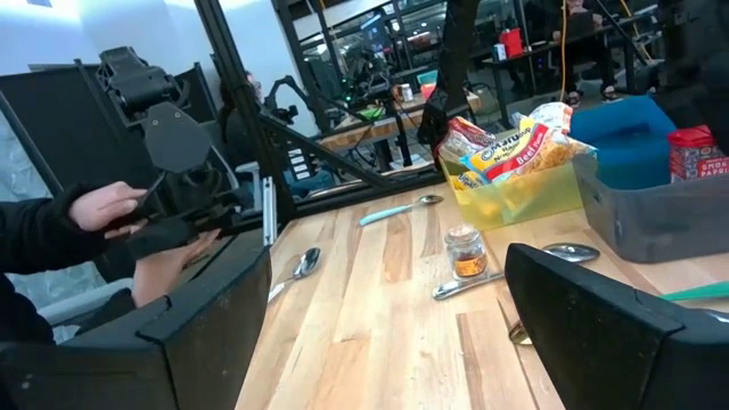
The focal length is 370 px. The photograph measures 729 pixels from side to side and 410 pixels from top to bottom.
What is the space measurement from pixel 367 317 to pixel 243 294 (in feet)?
1.152

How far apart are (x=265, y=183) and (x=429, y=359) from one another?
561 mm

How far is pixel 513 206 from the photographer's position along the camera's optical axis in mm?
497

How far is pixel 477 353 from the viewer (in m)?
0.322

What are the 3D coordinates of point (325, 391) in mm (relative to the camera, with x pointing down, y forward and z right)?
(171, 335, -35)

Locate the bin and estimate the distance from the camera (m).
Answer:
[649,222], 0.336 m

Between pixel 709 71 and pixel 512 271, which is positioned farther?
pixel 709 71

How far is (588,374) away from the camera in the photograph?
0.247 ft

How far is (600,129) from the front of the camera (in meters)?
0.670

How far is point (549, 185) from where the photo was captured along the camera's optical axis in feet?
1.575

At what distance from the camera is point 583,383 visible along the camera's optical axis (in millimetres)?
77

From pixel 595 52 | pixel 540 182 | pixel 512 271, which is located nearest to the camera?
pixel 512 271

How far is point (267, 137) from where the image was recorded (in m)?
0.791

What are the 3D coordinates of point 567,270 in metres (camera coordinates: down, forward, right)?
(0.016, 0.085, 0.047)

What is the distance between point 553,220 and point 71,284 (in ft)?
8.954

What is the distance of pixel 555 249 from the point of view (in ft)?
1.377

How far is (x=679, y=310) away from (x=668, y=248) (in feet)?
1.181

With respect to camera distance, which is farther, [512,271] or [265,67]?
[265,67]
